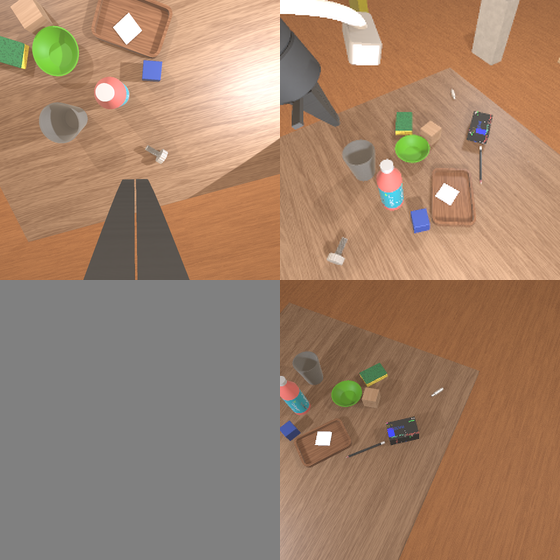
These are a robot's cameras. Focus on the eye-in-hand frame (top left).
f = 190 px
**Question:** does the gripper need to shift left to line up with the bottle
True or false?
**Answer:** true

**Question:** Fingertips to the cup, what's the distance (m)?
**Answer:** 0.428

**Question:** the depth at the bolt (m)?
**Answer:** 0.497

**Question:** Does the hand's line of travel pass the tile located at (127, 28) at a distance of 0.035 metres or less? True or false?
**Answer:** false

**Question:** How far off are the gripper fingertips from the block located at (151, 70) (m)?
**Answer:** 0.375

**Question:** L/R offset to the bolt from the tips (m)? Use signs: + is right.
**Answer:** +0.064

